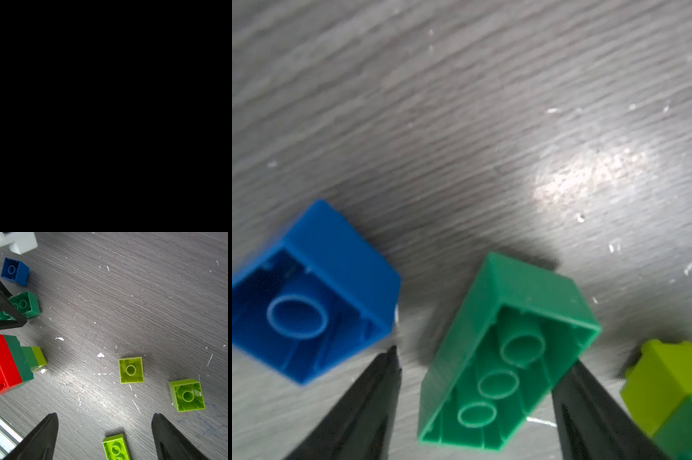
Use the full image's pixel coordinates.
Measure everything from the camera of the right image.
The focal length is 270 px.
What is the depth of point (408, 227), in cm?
7.9
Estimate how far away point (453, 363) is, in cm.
7.9
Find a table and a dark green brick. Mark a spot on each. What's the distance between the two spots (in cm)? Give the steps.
Table: pixel (453, 109), depth ≈ 6.6 cm
Dark green brick: pixel (503, 360), depth ≈ 7.7 cm
Offset across the image ≈ 6.4 cm
Depth offset = 7.7 - 6.6 = 1.1 cm
Distance = √(offset across the image² + depth offset²) = √(6.4² + 1.1²) = 6.5 cm
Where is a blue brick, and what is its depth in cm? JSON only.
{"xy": [302, 294], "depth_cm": 6.0}
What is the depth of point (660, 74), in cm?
6.7
